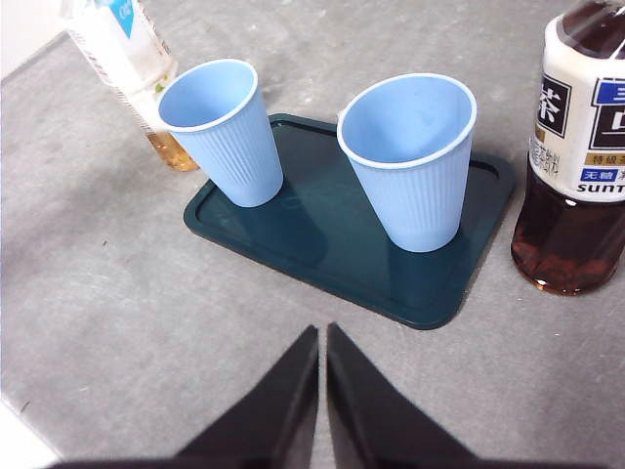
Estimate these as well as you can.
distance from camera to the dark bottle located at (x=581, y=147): 19cm
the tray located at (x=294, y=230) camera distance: 38cm
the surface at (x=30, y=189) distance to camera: 52cm
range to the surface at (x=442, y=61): 46cm
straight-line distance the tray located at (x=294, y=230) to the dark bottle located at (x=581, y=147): 23cm
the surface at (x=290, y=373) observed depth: 9cm
